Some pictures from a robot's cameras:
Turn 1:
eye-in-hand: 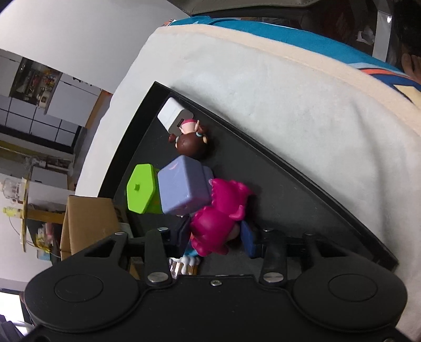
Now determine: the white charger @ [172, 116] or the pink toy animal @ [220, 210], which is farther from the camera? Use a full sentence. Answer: Comparing the white charger @ [172, 116] with the pink toy animal @ [220, 210], the object at greater depth is the white charger.
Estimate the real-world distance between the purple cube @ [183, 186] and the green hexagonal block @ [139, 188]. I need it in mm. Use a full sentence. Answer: The estimated distance from the green hexagonal block @ [139, 188] to the purple cube @ [183, 186] is 64 mm.
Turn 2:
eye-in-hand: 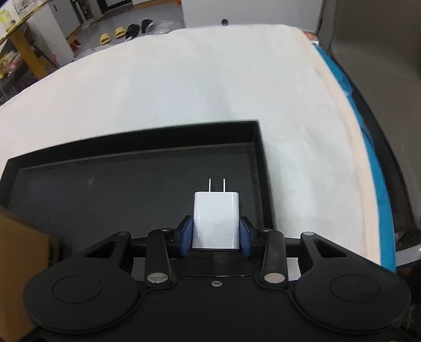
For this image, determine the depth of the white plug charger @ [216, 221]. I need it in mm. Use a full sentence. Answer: The camera sees the white plug charger @ [216, 221] at a depth of 126 mm.
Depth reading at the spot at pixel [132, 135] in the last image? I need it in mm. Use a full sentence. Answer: Seen from the camera, the spot at pixel [132, 135] in the last image lies at a depth of 192 mm.
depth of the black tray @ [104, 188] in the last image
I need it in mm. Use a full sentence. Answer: The depth at the black tray @ [104, 188] in the last image is 194 mm.
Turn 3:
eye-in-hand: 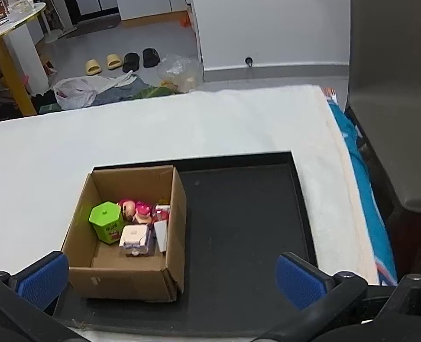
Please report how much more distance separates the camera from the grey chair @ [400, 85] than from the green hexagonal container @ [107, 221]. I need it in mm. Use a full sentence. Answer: The range offset of the grey chair @ [400, 85] beyond the green hexagonal container @ [107, 221] is 320 mm.
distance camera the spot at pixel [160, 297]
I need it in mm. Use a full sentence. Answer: The spot at pixel [160, 297] sits 407 mm from the camera.
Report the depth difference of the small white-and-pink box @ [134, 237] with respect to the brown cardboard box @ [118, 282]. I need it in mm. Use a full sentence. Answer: The extra depth of the small white-and-pink box @ [134, 237] over the brown cardboard box @ [118, 282] is 81 mm.
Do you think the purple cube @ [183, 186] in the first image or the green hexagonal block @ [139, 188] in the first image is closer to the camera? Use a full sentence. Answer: The nearer to the camera, of the purple cube @ [183, 186] in the first image and the green hexagonal block @ [139, 188] in the first image, is the purple cube.
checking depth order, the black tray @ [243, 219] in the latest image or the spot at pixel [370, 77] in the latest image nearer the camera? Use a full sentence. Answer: Of the black tray @ [243, 219] in the latest image and the spot at pixel [370, 77] in the latest image, the camera is closer to the black tray @ [243, 219] in the latest image.
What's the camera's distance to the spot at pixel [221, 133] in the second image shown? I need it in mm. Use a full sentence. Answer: The estimated depth of the spot at pixel [221, 133] in the second image shown from the camera is 193 mm.
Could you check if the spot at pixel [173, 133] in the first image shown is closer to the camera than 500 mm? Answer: yes
